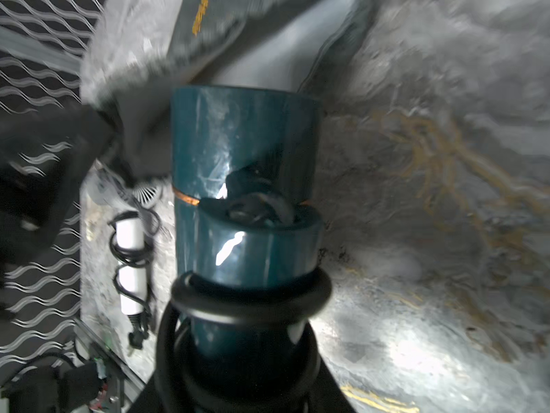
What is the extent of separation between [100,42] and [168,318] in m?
0.705

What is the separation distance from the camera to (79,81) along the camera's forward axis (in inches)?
26.72

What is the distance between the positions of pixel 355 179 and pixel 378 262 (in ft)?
0.157

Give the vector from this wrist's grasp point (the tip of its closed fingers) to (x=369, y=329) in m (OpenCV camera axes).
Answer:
(0.066, 0.019, 0.050)

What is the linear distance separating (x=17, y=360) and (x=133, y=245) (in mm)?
584

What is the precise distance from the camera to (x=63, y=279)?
1.924 ft

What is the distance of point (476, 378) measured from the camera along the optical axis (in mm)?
119

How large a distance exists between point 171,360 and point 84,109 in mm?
137

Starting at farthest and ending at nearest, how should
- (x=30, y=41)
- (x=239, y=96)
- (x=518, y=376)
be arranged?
(x=30, y=41)
(x=518, y=376)
(x=239, y=96)

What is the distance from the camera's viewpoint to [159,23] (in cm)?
31.4

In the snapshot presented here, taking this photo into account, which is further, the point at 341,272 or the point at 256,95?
the point at 341,272

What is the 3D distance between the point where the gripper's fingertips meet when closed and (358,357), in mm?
89

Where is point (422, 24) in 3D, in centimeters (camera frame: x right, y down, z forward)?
(7.7, -9.0, 13.1)

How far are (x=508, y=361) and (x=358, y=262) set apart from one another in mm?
68

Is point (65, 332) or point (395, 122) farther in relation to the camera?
point (65, 332)

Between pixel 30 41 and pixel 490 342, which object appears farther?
pixel 30 41

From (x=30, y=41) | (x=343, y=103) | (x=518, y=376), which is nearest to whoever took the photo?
(x=518, y=376)

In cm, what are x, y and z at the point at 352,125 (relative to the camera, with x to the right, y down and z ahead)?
(4.7, -4.8, 15.2)

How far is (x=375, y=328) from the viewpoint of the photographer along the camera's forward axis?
14.3 cm

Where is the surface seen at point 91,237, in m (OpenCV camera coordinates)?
(-0.454, 0.072, 0.519)

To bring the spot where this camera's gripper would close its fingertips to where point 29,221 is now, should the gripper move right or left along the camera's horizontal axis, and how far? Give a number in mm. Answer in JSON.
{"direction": "left", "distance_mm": 120}

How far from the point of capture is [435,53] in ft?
0.418

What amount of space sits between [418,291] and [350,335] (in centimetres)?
4.8

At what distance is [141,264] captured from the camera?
0.298 metres

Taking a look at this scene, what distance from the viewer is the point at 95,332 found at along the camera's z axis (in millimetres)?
483

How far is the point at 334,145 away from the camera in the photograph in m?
0.158

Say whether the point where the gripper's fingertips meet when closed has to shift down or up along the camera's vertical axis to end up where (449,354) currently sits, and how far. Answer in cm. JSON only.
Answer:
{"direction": "down", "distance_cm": 1.8}
